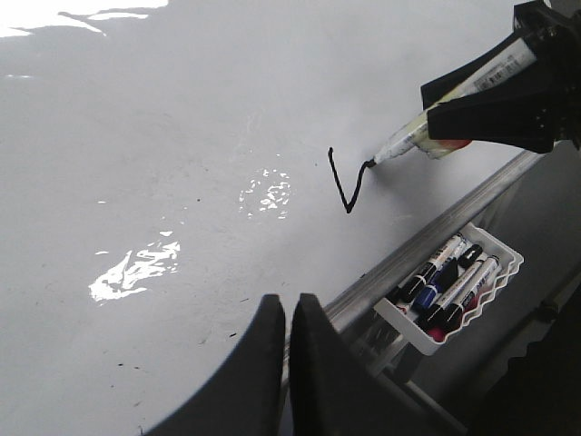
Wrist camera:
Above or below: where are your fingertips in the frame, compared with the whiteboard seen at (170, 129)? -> below
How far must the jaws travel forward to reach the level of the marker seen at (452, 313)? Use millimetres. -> 318 mm
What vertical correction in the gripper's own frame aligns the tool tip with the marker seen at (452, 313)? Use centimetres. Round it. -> 22 cm down
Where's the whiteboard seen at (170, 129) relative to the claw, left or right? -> left
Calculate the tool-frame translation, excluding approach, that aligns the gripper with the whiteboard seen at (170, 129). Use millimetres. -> 59 mm left, 26 mm up
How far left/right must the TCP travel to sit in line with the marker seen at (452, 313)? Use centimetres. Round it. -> 18 cm right
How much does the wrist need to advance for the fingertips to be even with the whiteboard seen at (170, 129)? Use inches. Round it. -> 5 in
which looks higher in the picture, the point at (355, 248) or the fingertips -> the point at (355, 248)
